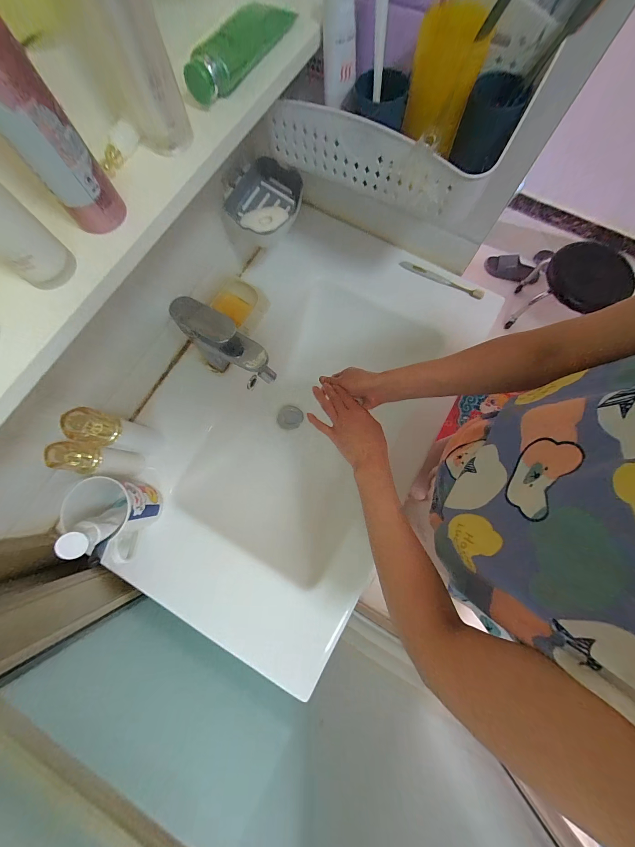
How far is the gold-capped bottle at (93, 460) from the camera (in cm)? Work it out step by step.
Edge pixels: (43, 452), (143, 468)
Physical size across the line of sight ≈ 15.4 cm
Apparent size = √((143 − 43)² + (468 − 452)²) = 101 px
Focal length ≈ 290 px
Depth = focal length × physical size / apparent size = 290 × 15.4 / 101 = 44.2 cm
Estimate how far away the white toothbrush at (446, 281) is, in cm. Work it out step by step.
Edge pixels: (399, 263), (483, 296)
Physical size across the line of sight ≈ 19.4 cm
Apparent size = √((483 − 399)² + (296 − 263)²) = 90 px
Depth = focal length × physical size / apparent size = 290 × 19.4 / 90 = 62.5 cm
